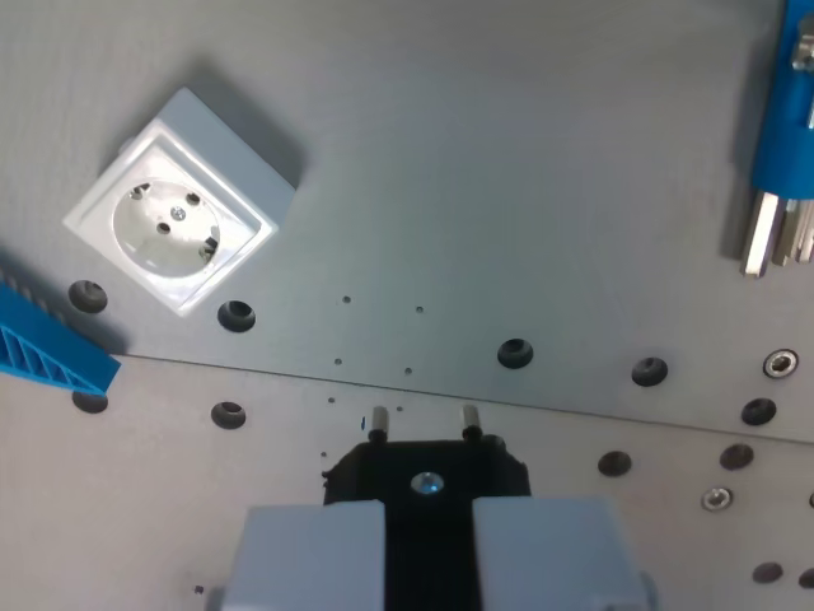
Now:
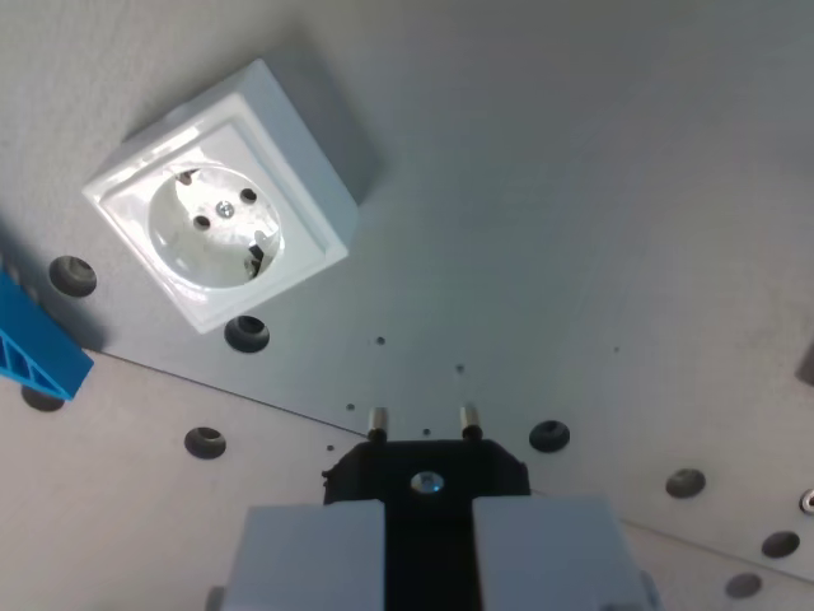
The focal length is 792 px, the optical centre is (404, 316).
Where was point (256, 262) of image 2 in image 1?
[211, 251]
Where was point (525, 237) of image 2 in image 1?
[441, 185]
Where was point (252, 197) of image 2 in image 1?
[196, 199]
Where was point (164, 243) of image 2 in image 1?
[134, 250]
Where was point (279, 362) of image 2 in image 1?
[268, 335]
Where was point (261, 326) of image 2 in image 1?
[248, 309]
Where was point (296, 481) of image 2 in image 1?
[312, 434]
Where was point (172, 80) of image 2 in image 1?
[121, 121]
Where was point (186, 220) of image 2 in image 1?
[151, 229]
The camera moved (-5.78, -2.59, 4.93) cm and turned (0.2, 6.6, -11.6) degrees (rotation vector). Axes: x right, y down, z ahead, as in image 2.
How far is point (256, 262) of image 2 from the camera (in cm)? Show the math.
Match in image 1: (211, 251)
Lens distortion: small
With the camera's turn undone = (211, 251) rotated by (-0.2, -6.6, 11.6) degrees = (129, 203)
Parallax in x = 129 - 256 = -127 px
Pixels from centre = 129 - 404 = -275 px
Depth = (focal length · move right - pixels from centre · move ahead) / parallax = (792 · (-5.78) - (-275) · 4.93) / (-127) = (-4577.76 - (-1355.75)) / (-127) = -3222.01 / (-127) = 25.4 cm
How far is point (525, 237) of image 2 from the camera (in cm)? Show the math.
Match in image 1: (441, 185)
Lens distortion: small
With the camera's turn undone = (441, 185) rotated by (-0.2, -6.6, 11.6) degrees = (376, 189)
Parallax in x = 376 - 525 = -149 px
Pixels from centre = 376 - 404 = -28 px
Depth = (focal length · move right - pixels from centre · move ahead) / parallax = (792 · (-5.78) - (-28) · 4.93) / (-149) = (-4577.76 - (-138.04)) / (-149) = -4439.72 / (-149) = 29.8 cm
